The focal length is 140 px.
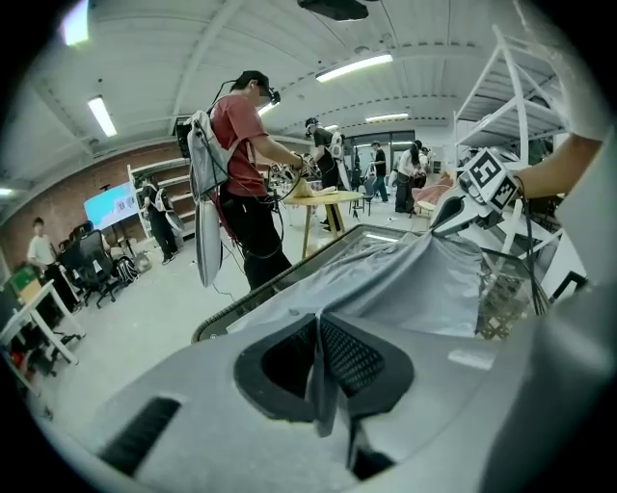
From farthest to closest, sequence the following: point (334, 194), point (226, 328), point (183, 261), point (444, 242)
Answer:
1. point (183, 261)
2. point (334, 194)
3. point (444, 242)
4. point (226, 328)

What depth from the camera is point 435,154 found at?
351.6cm

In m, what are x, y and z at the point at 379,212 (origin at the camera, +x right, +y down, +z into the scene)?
(1.501, -0.706, 3.133)

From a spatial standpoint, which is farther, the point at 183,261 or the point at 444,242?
the point at 183,261

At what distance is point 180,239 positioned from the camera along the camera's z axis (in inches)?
99.77

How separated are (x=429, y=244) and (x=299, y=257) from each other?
161.2 centimetres

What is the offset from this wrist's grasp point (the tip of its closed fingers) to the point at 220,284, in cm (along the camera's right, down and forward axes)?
(-101.6, 39.6, 127.7)

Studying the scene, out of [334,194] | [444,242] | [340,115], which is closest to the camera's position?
[444,242]

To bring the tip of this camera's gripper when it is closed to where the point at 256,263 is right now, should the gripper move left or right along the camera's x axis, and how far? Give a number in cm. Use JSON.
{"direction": "left", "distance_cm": 32.3}

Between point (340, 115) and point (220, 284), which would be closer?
point (220, 284)

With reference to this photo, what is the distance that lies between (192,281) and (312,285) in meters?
1.926

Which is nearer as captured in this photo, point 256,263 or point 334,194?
point 256,263

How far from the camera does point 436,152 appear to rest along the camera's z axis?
11.371ft

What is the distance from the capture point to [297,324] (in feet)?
0.301

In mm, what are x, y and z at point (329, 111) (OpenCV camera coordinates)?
(457, -3888, 3400)

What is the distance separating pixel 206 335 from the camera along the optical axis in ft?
0.594

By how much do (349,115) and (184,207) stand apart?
536.6 cm

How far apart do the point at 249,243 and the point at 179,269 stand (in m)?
1.970

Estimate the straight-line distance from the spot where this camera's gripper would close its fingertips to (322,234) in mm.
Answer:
2233

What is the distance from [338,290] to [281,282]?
121 millimetres

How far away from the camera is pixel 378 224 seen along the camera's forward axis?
244.1 centimetres

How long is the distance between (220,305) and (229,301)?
3.77 inches

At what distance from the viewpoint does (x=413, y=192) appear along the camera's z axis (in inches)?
97.87

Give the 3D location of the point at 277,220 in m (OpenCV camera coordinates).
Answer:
(-0.893, -0.569, 3.488)

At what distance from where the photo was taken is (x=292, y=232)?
8.539ft

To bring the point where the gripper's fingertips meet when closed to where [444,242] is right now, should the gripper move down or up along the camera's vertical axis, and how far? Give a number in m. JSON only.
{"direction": "up", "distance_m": 0.055}

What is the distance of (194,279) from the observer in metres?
1.475
